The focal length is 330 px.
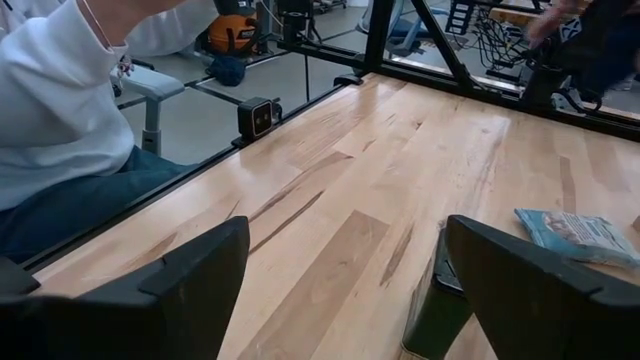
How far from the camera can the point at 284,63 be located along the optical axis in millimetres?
3557

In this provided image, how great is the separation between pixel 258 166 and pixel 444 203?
0.251 meters

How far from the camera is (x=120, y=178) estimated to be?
499 millimetres

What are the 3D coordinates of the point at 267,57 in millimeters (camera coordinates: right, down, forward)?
(-569, -1353, 3572)

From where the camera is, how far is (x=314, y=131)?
547mm

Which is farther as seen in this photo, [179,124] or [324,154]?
[179,124]

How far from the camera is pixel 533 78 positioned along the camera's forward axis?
0.656 m

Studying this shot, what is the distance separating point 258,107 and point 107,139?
26.2cm

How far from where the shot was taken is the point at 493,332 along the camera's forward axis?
84 millimetres

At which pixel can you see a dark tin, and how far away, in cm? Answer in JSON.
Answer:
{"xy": [436, 315], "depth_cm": 22.0}

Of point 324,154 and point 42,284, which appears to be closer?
point 42,284

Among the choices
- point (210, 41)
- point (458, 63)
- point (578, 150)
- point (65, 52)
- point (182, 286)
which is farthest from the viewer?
point (210, 41)

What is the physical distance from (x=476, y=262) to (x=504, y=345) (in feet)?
0.068

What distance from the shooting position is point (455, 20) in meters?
2.347

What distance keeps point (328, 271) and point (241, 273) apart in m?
0.227

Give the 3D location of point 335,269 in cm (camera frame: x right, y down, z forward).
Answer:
(1.6, 8.7, 31.7)

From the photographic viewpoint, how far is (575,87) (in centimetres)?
66.3

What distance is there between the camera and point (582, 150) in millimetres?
568
